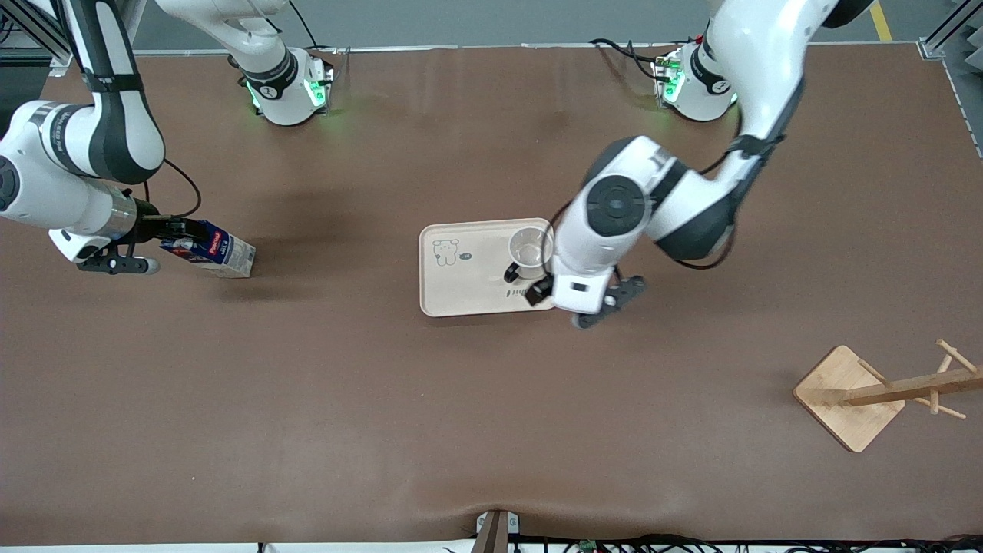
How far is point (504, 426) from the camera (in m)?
1.016
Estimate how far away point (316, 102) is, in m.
1.276
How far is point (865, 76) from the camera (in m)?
1.318
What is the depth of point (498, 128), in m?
1.259
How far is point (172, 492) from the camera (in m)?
0.985
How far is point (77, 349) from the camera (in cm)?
109.0
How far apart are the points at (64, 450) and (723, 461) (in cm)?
130.8
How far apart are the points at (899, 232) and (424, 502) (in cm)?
119.8
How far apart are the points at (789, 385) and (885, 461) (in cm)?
21.1
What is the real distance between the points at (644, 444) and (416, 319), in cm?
53.2
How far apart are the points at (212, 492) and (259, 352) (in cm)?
28.1
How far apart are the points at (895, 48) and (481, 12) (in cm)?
172.0
